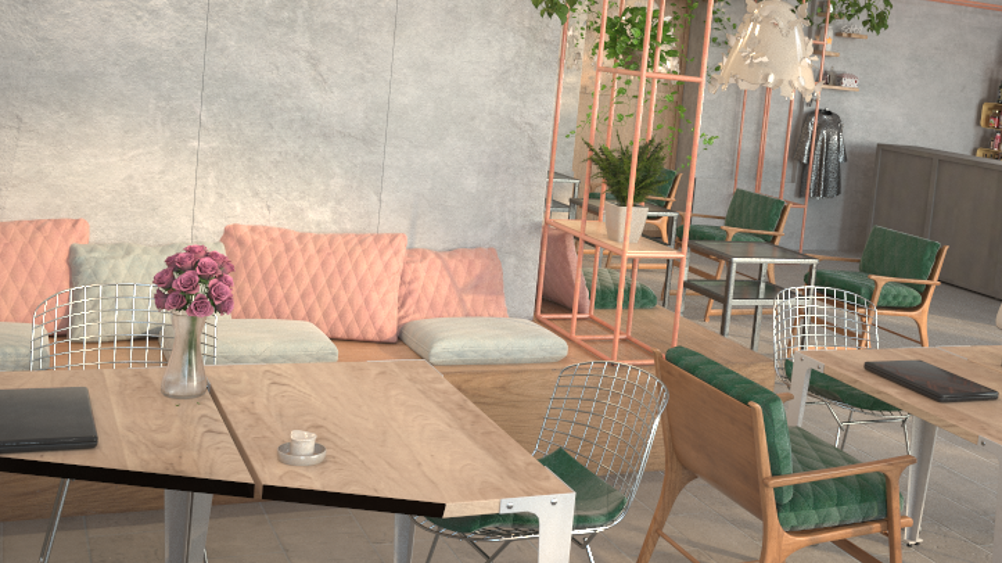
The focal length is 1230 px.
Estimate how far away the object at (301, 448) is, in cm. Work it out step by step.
Edges: (278, 448), (325, 448)
Actual span ≈ 11.4 cm
Span in the image = 325 - 278 = 47 px
Distance = focal length · actual span / span in the image = 1230 · 11.4 / 47 = 298.3 cm
